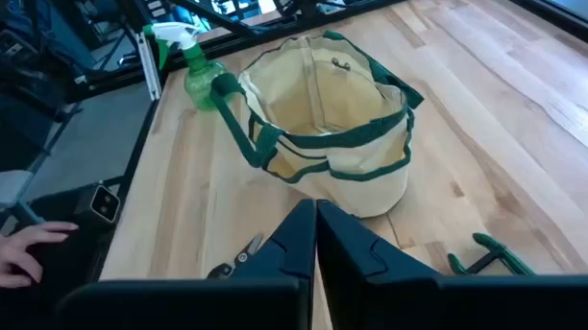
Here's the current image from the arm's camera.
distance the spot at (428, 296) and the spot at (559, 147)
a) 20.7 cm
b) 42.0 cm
b
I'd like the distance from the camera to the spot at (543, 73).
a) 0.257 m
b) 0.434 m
b
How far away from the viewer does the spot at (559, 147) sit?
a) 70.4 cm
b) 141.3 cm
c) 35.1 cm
c
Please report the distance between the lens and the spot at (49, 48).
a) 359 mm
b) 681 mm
b
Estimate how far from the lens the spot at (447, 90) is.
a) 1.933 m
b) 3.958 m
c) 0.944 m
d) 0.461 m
d
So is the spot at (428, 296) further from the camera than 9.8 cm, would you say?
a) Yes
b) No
b
